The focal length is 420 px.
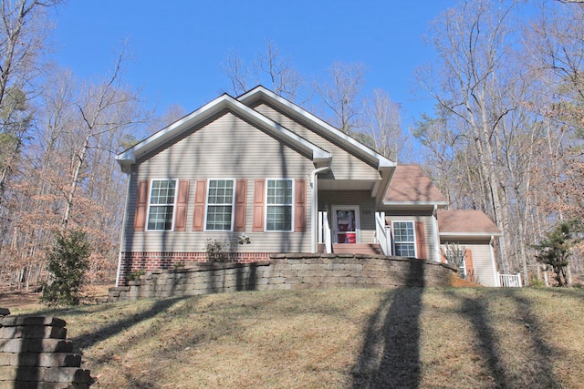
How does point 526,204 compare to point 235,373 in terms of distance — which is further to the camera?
point 526,204

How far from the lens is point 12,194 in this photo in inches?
1038

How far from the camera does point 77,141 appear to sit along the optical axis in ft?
91.1

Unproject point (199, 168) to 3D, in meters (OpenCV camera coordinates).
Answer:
(-2.76, -0.79, 12.61)

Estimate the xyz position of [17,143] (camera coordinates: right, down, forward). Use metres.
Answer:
(-16.33, -3.04, 25.20)

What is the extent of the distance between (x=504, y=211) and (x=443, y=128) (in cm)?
1060

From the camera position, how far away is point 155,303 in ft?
28.1

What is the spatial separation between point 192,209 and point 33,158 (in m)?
20.1

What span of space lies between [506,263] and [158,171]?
1602 cm

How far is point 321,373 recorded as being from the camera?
503cm

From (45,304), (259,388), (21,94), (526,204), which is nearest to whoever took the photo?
(259,388)

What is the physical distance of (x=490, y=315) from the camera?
21.4 feet

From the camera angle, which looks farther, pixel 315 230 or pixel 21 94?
pixel 21 94

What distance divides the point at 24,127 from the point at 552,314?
28607mm

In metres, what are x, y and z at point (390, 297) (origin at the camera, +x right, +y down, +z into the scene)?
(1.84, 1.94, 7.95)

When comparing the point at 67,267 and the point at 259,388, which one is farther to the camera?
the point at 67,267

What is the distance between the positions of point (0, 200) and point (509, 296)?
19738 mm

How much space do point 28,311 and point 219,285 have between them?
13.1 feet

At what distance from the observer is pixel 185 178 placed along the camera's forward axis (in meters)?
12.5

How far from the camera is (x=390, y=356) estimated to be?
5395mm

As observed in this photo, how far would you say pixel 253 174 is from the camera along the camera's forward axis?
12414 millimetres

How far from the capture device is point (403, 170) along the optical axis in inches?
732

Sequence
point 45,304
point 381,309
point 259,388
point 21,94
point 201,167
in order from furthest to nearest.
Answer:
point 21,94
point 201,167
point 45,304
point 381,309
point 259,388
